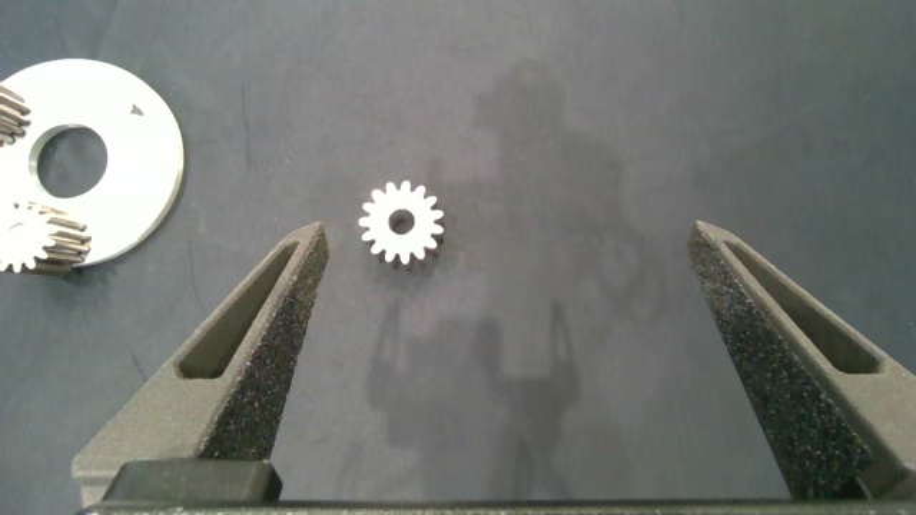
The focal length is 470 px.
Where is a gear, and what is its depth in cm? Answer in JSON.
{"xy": [402, 222], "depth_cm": 29.8}
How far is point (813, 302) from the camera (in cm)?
9.3
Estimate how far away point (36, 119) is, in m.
0.300
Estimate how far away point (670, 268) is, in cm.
30.8
